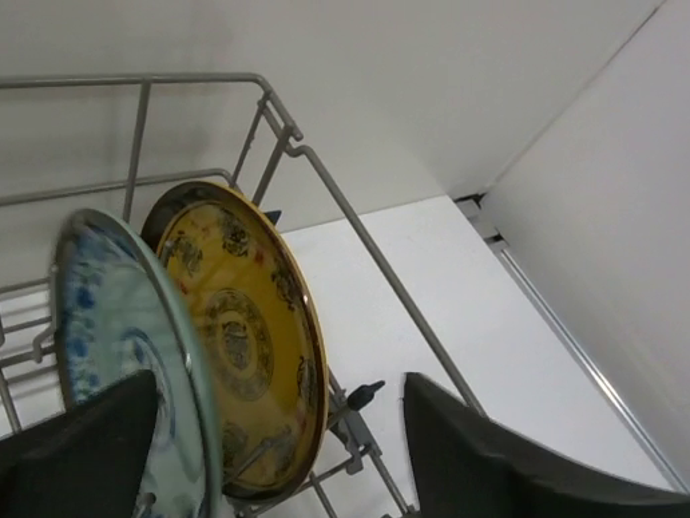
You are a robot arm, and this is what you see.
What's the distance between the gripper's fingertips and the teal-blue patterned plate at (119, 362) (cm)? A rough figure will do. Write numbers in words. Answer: Ten centimetres.
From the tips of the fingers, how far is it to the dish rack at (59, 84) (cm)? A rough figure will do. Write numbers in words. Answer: Sixteen centimetres.
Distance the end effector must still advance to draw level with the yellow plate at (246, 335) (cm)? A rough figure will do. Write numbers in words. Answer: Seven centimetres.
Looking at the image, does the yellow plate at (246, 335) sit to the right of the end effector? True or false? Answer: False.
